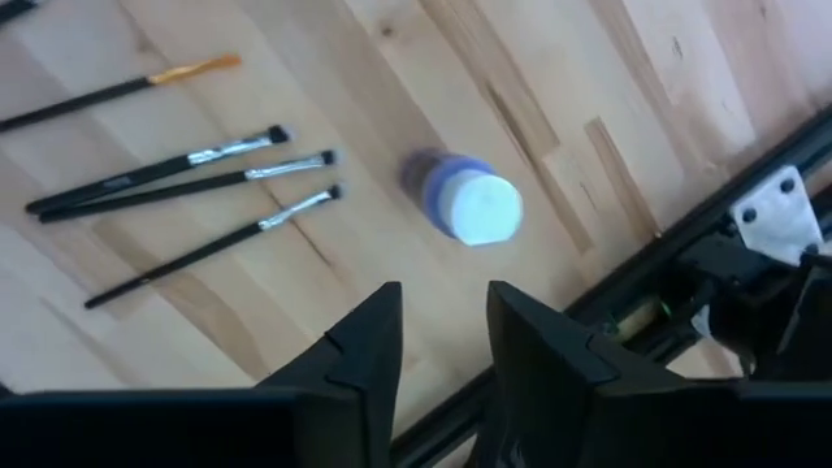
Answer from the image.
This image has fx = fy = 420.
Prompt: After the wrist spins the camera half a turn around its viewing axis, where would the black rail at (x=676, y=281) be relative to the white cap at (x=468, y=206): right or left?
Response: left

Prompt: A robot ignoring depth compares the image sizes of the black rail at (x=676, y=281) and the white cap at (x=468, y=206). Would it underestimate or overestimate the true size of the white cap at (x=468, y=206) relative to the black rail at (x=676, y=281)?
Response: overestimate

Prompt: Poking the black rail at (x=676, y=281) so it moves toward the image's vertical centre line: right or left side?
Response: right

